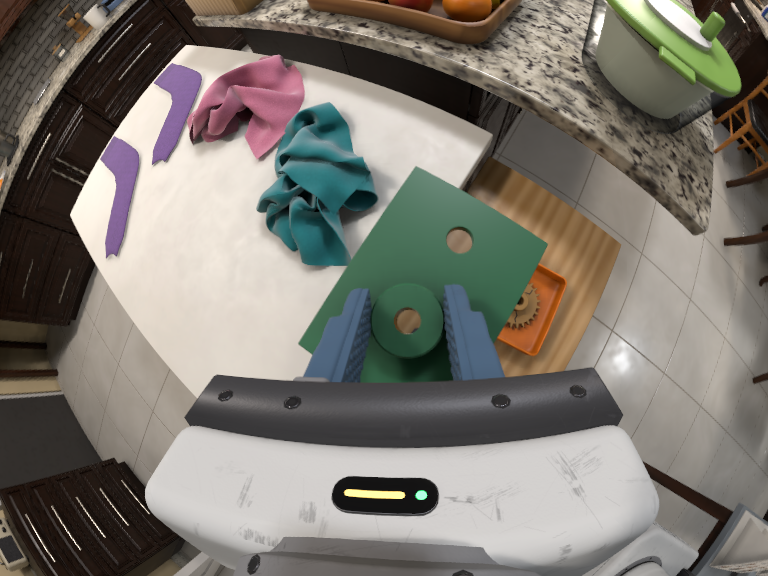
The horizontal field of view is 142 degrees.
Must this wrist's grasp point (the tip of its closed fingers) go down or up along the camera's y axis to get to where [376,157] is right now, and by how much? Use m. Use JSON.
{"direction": "up", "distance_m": 0.200}

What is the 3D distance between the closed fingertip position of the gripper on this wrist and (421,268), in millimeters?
23

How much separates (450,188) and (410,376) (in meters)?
0.112

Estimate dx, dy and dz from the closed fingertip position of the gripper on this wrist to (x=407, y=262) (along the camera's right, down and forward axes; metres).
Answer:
(0.001, -0.022, 0.011)

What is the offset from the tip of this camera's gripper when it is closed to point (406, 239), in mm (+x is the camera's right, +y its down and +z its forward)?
(0, -36, 13)

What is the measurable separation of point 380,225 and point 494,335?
90 millimetres

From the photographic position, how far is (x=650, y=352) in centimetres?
103.5

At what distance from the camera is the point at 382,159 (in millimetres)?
426

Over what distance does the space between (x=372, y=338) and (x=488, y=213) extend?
9.9 cm

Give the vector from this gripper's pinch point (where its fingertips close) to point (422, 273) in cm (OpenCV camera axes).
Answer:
(0.9, -1.6, 0.9)

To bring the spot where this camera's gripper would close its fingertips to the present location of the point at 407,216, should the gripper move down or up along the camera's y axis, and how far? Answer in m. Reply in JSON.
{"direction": "up", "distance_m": 0.050}

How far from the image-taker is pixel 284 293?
1.365 feet

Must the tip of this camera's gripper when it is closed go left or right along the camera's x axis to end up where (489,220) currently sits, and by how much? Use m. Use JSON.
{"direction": "right", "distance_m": 0.049}

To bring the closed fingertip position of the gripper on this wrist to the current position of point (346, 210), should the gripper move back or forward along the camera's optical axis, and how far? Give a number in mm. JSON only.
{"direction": "forward", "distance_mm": 258}

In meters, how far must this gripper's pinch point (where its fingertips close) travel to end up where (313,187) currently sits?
0.276

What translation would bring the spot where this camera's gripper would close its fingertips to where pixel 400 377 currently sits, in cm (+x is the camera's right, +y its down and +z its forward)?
(-0.3, 4.1, 0.3)

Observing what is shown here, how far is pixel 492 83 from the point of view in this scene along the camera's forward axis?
331 mm

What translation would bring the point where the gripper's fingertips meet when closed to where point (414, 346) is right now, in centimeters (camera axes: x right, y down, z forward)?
(0.3, 2.1, -1.2)

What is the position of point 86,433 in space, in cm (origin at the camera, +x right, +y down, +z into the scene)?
(-223.5, 109.3, 136.6)

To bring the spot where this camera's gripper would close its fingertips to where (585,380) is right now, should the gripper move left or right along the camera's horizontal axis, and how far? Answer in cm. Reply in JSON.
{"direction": "right", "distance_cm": 4.0}
